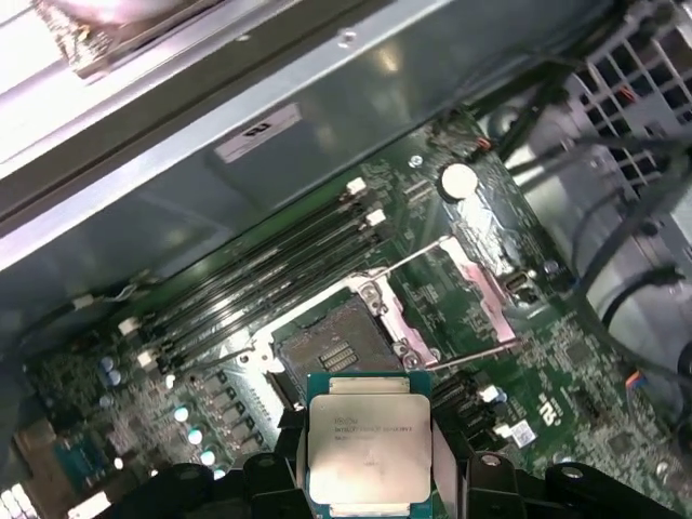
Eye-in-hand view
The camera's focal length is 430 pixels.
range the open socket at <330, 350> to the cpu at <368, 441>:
10.4 cm
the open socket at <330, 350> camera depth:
24.8 cm
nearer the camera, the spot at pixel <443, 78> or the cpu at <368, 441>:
The cpu at <368, 441>
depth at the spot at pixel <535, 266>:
25.4 cm
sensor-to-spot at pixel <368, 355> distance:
24.8 cm
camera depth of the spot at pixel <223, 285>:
25.1 cm
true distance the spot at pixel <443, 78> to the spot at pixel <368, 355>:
15.2 cm
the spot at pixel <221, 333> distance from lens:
25.1 cm
